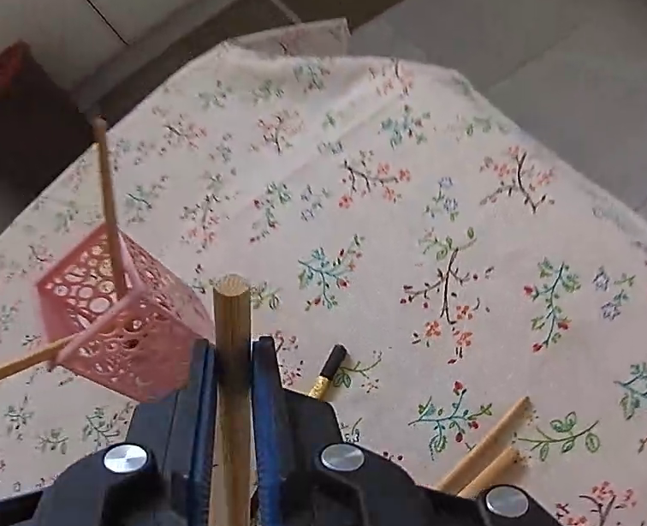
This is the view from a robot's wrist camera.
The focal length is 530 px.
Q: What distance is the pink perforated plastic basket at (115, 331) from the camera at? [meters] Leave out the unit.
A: 0.278
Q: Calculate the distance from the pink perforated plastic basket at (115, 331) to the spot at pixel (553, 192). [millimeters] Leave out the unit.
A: 274
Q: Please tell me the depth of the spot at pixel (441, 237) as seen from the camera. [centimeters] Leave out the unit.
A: 32.6
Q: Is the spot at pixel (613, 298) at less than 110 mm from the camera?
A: no
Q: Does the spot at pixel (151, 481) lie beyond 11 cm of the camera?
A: no
